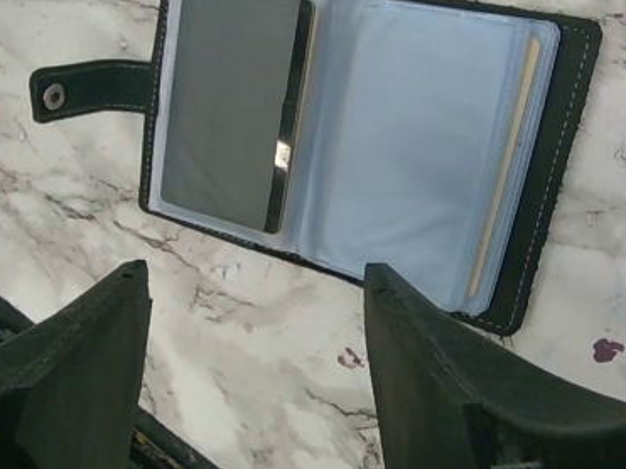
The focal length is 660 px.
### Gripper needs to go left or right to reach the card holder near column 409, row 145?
Right, I think.

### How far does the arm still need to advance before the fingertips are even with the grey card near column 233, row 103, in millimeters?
The grey card near column 233, row 103 is 102 millimeters ahead.

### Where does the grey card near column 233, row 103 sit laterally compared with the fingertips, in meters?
Just about 0.011 meters to the left.

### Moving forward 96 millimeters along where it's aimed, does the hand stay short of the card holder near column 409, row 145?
No.

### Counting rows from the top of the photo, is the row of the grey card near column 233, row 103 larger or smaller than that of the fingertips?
The row number is smaller for the grey card near column 233, row 103.

